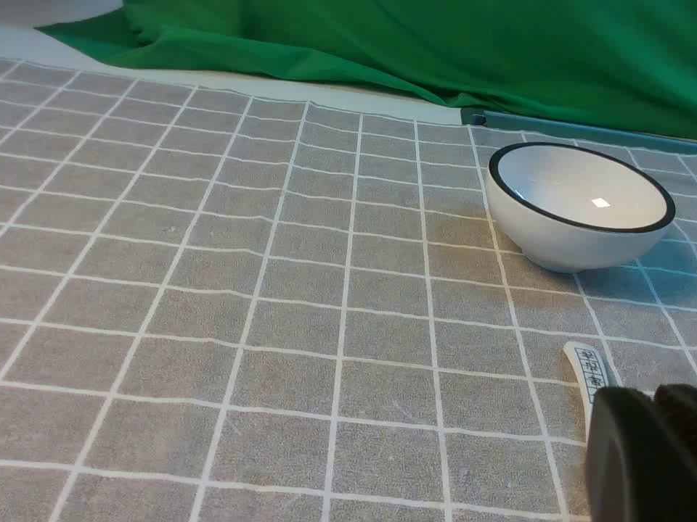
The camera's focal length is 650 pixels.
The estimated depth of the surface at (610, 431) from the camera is 102 millimetres.
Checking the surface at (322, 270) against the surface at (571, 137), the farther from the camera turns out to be the surface at (571, 137).
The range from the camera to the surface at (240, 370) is 309 millimetres.
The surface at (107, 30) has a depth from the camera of 617 millimetres.
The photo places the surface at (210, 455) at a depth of 269 millimetres.
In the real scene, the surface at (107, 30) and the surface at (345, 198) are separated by 318 millimetres, point to point.
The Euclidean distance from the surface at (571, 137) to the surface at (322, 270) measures 323 millimetres.
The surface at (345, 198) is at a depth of 452 millimetres.
